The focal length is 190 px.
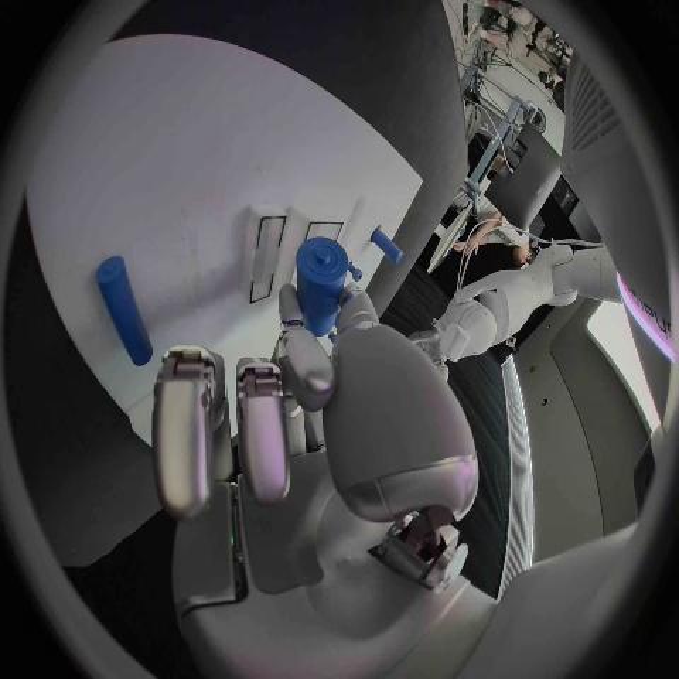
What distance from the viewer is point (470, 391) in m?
1.560

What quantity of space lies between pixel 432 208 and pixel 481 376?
196.0cm

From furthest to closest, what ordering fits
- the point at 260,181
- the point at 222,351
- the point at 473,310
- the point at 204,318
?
the point at 473,310, the point at 222,351, the point at 204,318, the point at 260,181

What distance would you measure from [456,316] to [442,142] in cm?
25.0

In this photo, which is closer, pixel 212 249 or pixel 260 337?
pixel 212 249

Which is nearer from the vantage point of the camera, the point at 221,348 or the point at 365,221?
the point at 221,348

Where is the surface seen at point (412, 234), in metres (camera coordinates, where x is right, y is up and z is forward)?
(0.186, 0.197, 0.407)

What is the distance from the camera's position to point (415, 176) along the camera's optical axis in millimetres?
224

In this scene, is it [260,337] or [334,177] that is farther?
[260,337]

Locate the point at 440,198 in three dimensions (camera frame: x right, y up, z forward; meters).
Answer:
(0.275, 0.287, 0.398)

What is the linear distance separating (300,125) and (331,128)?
26 mm

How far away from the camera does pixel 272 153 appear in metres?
0.085

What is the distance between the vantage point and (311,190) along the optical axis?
0.406 feet

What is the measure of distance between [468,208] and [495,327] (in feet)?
4.656

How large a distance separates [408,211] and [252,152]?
301 mm

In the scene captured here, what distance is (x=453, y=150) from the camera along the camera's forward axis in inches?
10.21

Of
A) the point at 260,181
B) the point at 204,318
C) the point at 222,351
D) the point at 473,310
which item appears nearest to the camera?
the point at 260,181

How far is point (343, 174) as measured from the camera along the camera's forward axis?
13.4cm

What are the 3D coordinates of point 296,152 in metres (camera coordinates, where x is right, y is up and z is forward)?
(-0.023, 0.091, 0.094)

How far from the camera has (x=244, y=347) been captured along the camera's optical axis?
0.180m

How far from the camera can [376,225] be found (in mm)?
230

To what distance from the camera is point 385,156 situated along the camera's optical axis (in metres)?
0.153

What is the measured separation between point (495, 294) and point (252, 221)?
1.332 ft
